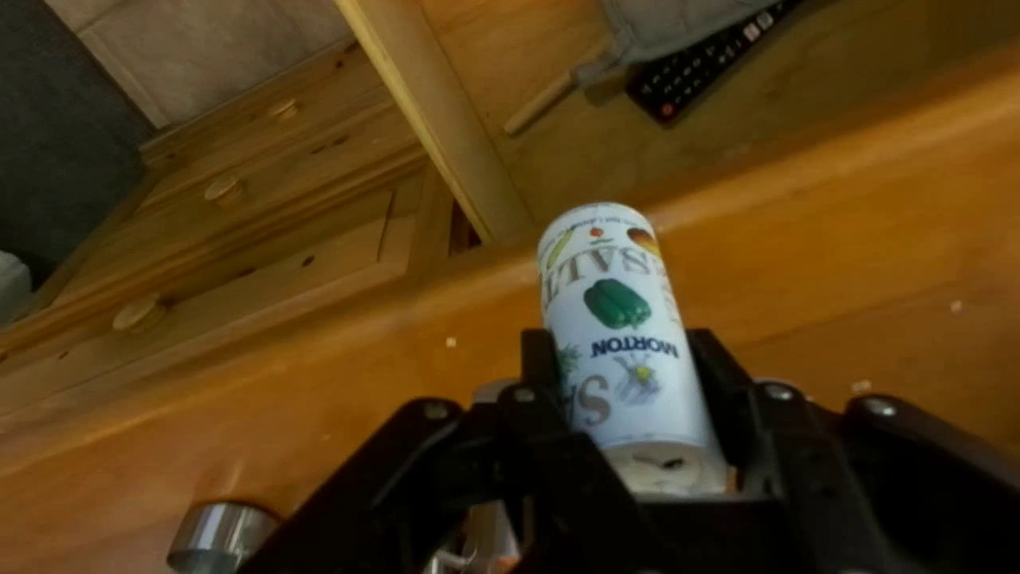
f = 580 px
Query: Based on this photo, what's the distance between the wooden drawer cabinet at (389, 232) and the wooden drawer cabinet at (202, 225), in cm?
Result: They're about 30.2 cm apart.
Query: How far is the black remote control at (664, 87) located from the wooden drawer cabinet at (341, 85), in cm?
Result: Somewhere around 49.8 cm.
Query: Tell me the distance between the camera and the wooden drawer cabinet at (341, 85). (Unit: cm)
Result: 76.6 cm from the camera.
